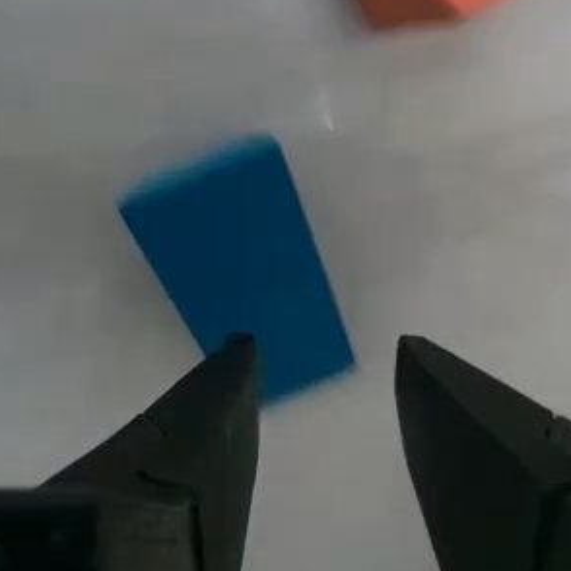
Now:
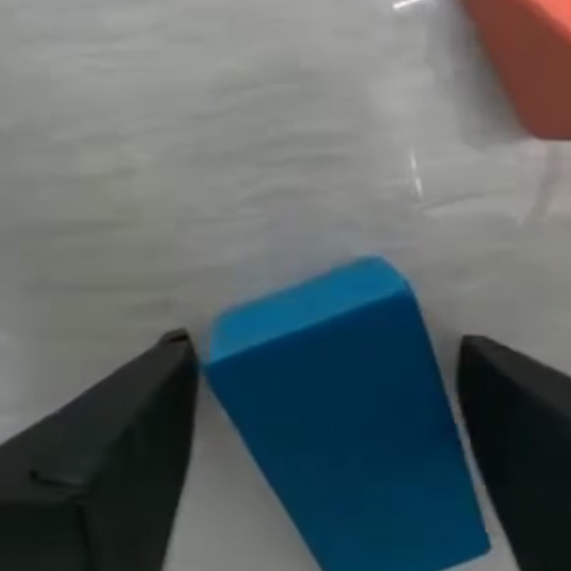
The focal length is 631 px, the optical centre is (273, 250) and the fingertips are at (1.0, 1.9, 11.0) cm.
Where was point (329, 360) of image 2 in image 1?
[223, 204]
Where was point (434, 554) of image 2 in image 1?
[311, 362]
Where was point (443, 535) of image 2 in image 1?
[314, 346]
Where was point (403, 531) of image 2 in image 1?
[286, 345]
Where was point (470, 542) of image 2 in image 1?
[339, 354]
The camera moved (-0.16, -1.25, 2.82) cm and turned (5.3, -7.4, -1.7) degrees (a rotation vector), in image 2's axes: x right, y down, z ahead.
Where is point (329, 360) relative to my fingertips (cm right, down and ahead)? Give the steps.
In image 1: (223, 204)
Lens distortion: small
With the camera's turn undone = (223, 204) rotated by (-5.3, 7.4, 1.7) degrees = (305, 262)
Parallax in y = 262 - 360 = -98 px
Pixels from centre = 262 - 250 = 12 px
Depth = (focal length · move down - pixels from centre · move ahead) / parallax = (631 · (-1.25) - 12 · 2.82) / (-98) = (-788.75 - 33.84) / (-98) = -822.59 / (-98) = 8.4 cm
Right of the camera = (x - centre x) · depth / focal length = (329 - 273) · 8.4 / 631 = 0.7 cm
Down from the camera = (y - centre y) · depth / focal length = (360 - 250) · 8.4 / 631 = 1.5 cm
From the fingertips = (right, down, depth) - fingertips = (0.7, 1.5, 8.4) - (1.0, 1.9, 11.0) = (-0.3, -0.4, -2.6) cm
If I closed now, would that point be between the fingertips? maybe
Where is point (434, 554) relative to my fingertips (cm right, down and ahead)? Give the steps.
In image 1: (311, 362)
Lens distortion: small
With the camera's turn undone = (311, 362) rotated by (-5.3, 7.4, 1.7) degrees = (391, 428)
Parallax in y = 428 - 554 = -126 px
Pixels from centre = 428 - 250 = 178 px
Depth = (focal length · move down - pixels from centre · move ahead) / parallax = (631 · (-1.25) - 178 · 2.82) / (-126) = (-788.75 - 501.96) / (-126) = -1290.71 / (-126) = 10.2 cm
Right of the camera = (x - centre x) · depth / focal length = (434 - 273) · 10.2 / 631 = 2.6 cm
Down from the camera = (y - centre y) · depth / focal length = (554 - 250) · 10.2 / 631 = 4.9 cm
From the fingertips = (right, down, depth) - fingertips = (2.6, 4.9, 10.2) - (1.0, 1.9, 11.0) = (1.6, 3.0, -0.8) cm
If I closed now, would that point be between the fingertips? no
